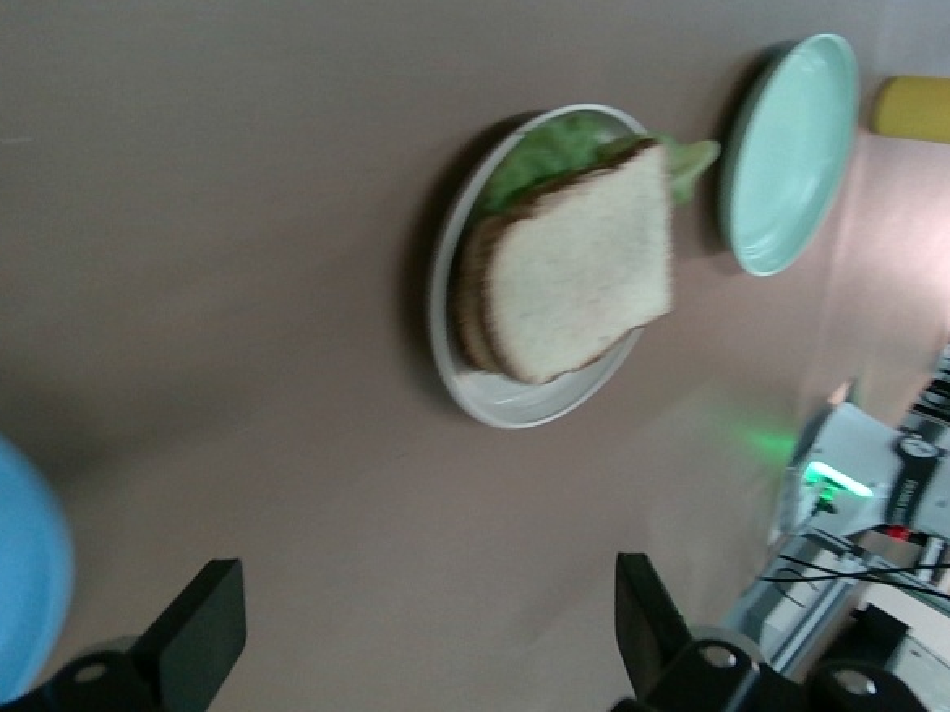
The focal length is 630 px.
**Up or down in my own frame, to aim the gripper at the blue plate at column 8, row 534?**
down

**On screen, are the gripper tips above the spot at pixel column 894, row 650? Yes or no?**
yes

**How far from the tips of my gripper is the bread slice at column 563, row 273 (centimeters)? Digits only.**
20.1

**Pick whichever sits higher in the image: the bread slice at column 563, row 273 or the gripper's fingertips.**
the bread slice at column 563, row 273

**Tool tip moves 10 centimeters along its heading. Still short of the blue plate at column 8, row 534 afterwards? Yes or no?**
no

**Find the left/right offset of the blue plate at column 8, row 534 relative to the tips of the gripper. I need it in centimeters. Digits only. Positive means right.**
-16.4

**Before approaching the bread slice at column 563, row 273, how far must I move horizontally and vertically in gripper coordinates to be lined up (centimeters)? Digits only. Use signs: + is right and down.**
5.7, -7.7

